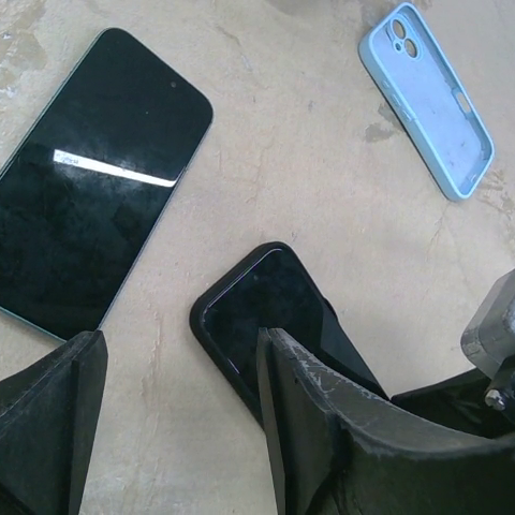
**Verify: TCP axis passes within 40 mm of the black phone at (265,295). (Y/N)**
N

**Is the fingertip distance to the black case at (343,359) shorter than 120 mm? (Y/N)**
N

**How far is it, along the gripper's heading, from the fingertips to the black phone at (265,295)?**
7.8 cm

